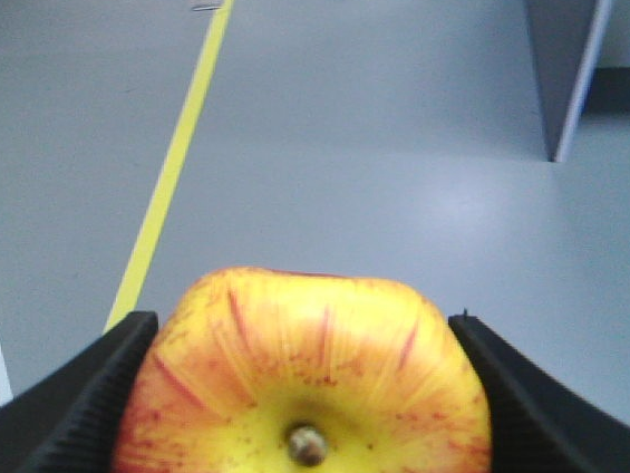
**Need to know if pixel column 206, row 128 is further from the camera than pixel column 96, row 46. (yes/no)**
No.

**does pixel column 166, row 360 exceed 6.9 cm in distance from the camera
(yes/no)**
Yes.

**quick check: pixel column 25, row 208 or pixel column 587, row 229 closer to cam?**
Pixel column 587, row 229.

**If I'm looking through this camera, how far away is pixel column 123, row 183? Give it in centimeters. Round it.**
Approximately 155 cm.

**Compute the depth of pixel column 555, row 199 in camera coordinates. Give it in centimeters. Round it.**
Approximately 128 cm.

